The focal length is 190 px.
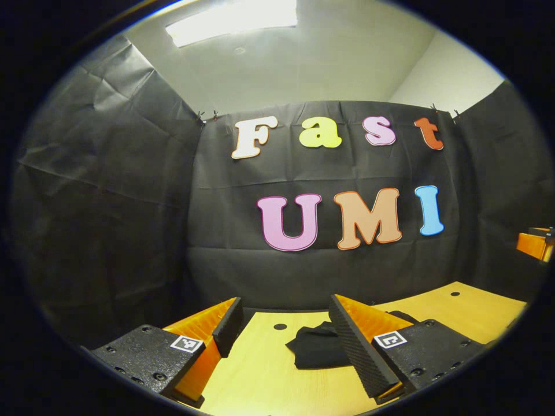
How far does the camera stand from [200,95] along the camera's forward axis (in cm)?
172.5

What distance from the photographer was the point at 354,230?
757 mm

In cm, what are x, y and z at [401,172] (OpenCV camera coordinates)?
(62.7, -20.7, 76.0)

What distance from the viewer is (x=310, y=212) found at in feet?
2.69

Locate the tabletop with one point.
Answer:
[271, 381]

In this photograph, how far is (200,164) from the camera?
1.03 meters

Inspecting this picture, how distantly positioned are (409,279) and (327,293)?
0.41m

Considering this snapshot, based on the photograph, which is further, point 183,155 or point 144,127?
point 183,155

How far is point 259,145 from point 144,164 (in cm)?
61.9

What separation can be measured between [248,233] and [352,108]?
1.03 meters

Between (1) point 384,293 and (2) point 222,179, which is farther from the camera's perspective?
(2) point 222,179

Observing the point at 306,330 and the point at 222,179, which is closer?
the point at 306,330

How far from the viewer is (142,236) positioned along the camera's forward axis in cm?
55.4

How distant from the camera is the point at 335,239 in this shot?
2.522 ft

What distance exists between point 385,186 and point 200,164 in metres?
1.04

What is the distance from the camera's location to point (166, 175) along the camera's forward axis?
0.74 m

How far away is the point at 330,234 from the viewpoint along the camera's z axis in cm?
77.8

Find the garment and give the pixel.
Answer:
(317, 349)

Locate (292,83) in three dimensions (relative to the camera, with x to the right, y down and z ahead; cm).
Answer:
(15.9, -158.9, 160.4)
